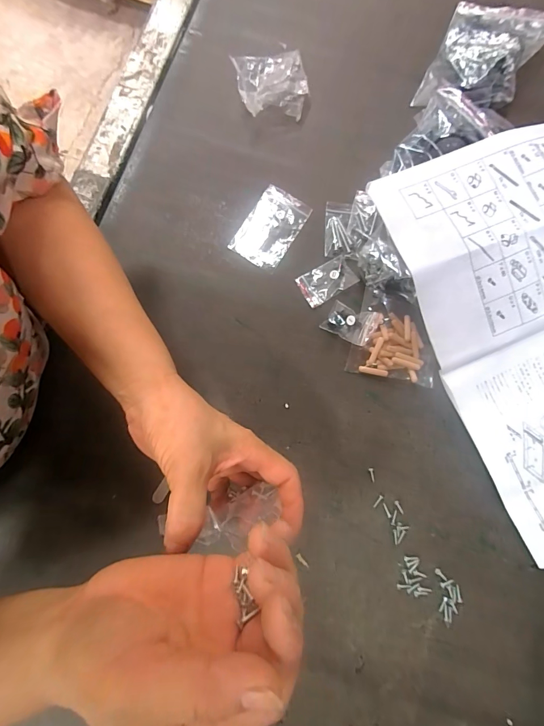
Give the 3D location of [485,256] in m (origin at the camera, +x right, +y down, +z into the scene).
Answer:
(0.210, -0.105, 0.329)

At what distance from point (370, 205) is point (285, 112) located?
0.524ft

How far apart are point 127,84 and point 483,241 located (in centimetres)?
46.8

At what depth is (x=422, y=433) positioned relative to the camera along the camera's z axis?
35.9 centimetres

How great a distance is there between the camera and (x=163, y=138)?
1.384 ft

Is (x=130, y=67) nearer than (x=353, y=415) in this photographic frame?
No

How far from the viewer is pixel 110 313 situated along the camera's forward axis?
0.252m

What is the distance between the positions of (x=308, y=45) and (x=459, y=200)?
0.295m

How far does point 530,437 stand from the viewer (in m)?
0.345

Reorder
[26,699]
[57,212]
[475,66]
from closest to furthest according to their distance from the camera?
[26,699], [57,212], [475,66]

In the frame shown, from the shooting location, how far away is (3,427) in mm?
265

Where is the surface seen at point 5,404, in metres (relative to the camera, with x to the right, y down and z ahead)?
(-0.182, 0.027, 0.260)

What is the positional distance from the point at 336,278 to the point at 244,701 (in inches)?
13.31

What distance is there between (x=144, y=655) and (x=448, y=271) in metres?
0.348

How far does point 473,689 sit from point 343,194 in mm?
505

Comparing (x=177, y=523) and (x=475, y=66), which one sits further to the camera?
(x=475, y=66)

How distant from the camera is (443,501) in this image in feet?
1.148

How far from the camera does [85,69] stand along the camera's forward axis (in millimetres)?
1500

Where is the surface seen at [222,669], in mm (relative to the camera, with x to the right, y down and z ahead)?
(-17, 114, 142)

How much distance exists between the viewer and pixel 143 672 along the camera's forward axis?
0.143 meters

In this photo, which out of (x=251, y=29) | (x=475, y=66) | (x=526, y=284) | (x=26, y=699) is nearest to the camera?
(x=26, y=699)

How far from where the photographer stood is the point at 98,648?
0.500ft

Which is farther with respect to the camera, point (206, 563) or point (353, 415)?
point (353, 415)
